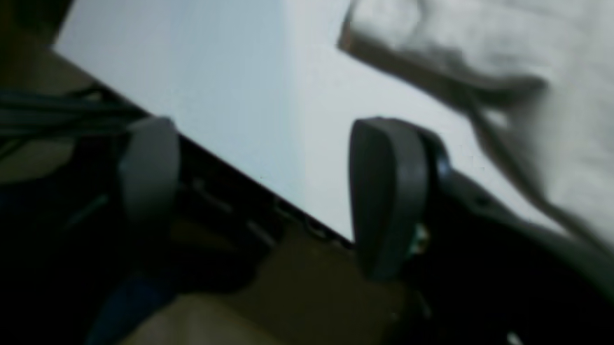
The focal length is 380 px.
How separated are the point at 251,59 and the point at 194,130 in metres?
0.05

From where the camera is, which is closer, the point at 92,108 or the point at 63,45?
the point at 63,45

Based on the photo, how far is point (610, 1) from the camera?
0.573ft

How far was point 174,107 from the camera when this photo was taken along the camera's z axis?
0.20 metres

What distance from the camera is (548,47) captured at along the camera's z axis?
178 mm

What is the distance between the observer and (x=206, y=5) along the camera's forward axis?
196 millimetres

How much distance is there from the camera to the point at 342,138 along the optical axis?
19.1 cm

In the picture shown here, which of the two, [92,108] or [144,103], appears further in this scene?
[92,108]

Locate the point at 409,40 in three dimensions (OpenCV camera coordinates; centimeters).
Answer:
(4.8, -6.3, 18.5)

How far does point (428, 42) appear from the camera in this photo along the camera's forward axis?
0.18 meters

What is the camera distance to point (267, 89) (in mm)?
195

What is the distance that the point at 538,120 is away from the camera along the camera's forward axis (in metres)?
0.18

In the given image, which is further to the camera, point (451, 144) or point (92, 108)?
point (92, 108)

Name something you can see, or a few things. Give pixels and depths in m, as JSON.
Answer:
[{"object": "t-shirt", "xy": [582, 50], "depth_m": 0.177}]

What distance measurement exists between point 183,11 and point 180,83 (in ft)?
0.13

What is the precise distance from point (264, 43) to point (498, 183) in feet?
0.43

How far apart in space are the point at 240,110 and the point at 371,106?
2.62 inches

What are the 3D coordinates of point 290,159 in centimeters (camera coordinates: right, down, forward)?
(-0.9, -0.7, 19.5)
